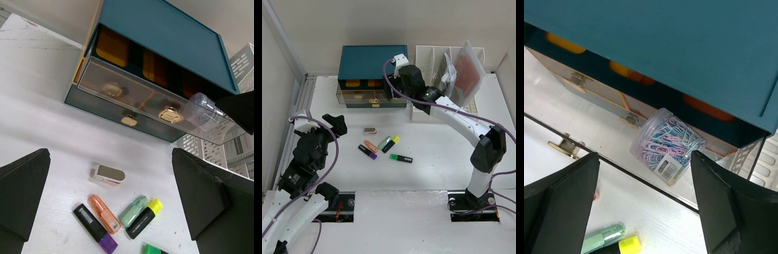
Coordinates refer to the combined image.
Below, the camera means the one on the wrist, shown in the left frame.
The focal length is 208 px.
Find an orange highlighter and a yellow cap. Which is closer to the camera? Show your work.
Orange highlighter: pixel (104, 213), depth: about 40.8 cm
Yellow cap: pixel (155, 205), depth: about 46.5 cm
Compare the depths: 40.8 < 46.5
Answer: orange highlighter
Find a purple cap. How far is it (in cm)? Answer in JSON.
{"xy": [107, 243], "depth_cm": 38.1}
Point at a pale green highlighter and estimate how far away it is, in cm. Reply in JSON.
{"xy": [133, 210], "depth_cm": 43.8}
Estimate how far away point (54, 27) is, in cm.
64.0
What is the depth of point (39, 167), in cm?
13.2
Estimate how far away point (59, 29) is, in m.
0.64
